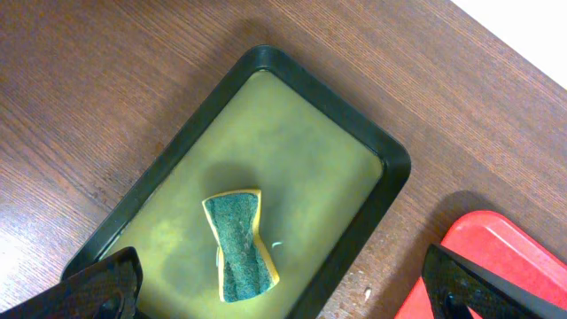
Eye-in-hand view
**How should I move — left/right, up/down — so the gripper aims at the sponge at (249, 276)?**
3.0 cm left and 12.7 cm down.

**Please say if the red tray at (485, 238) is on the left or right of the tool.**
Right.

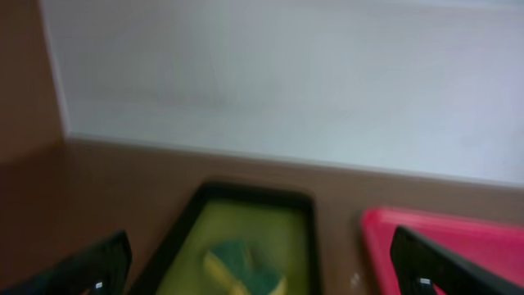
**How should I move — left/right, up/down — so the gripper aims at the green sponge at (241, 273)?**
2.4 cm left and 18.4 cm down.

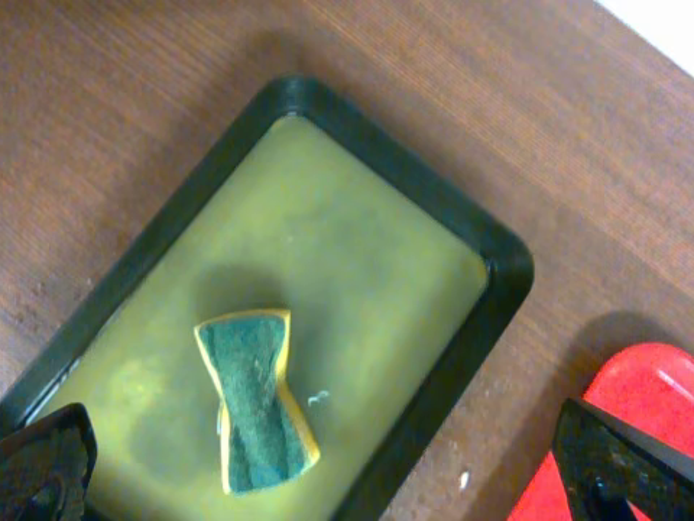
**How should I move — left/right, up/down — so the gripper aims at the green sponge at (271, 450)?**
3.0 cm left and 12.7 cm down.

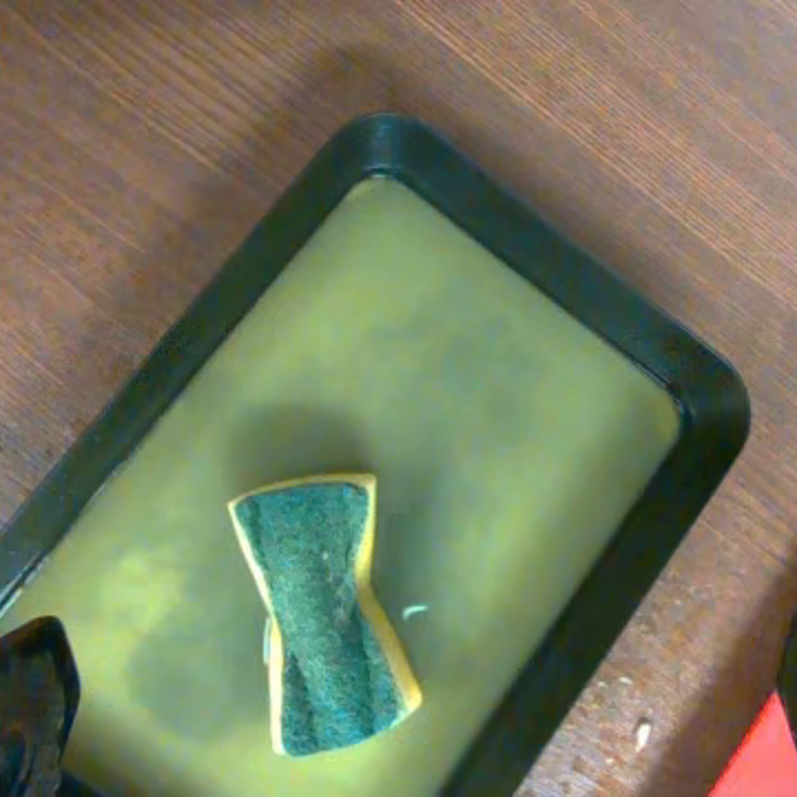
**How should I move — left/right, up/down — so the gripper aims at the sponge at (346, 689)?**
3.0 cm left and 12.7 cm down.

